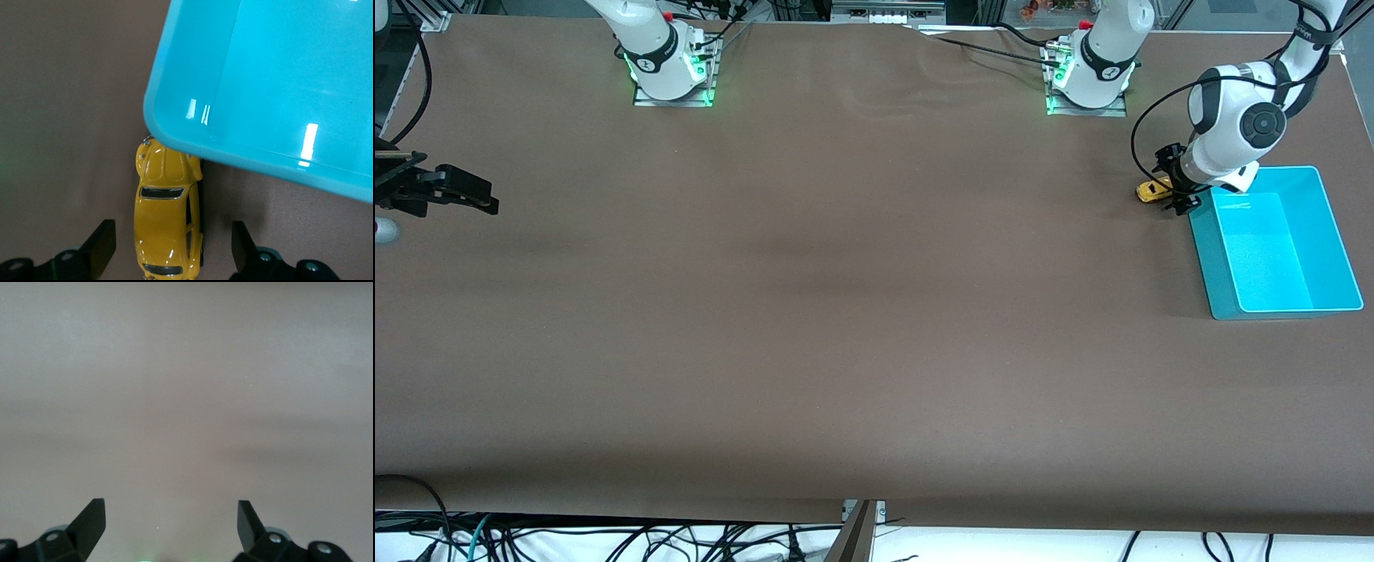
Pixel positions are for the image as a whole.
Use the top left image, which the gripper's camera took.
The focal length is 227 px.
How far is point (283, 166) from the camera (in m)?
0.087
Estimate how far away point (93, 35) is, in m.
0.196
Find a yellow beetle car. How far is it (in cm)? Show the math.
Location: (169, 213)
Edges: (134, 208), (199, 208)
Size in the image = 199 − 134 = 65 px
Physical size ≈ 4.5 cm
Distance from the camera = focal length × physical size / size in the image = 227 × 4.5 / 65 = 15.7 cm
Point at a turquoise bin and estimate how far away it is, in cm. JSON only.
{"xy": [279, 81], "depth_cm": 16.3}
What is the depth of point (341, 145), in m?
0.154
